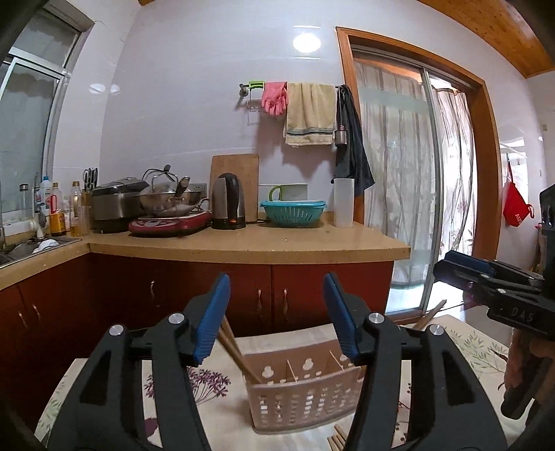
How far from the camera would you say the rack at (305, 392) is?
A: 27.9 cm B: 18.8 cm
B
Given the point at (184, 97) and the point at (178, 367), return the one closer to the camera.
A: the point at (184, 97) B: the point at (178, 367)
B
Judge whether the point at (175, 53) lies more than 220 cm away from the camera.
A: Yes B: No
B
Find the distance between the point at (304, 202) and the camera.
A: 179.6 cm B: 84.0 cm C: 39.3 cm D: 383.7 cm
B
